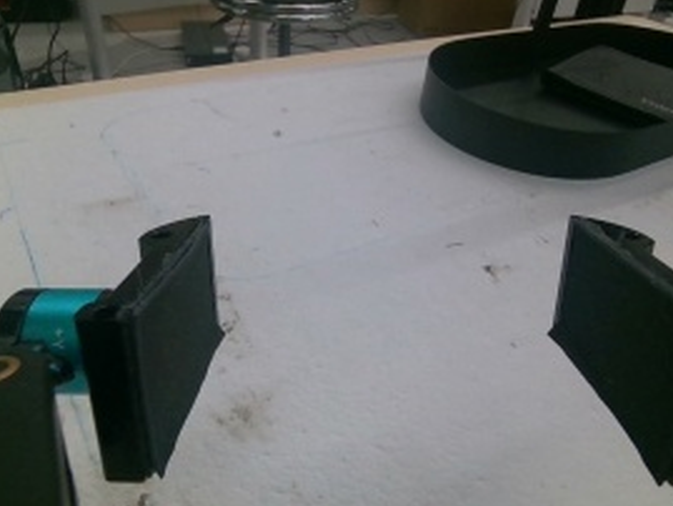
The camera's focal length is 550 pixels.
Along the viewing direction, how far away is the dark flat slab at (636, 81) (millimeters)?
422 mm
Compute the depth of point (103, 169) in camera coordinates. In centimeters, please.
29.1 cm
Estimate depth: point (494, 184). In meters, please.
0.311 m
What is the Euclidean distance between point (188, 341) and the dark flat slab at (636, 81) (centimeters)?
44.9 cm
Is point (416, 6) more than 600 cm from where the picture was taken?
no
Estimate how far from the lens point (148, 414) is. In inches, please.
2.9 in
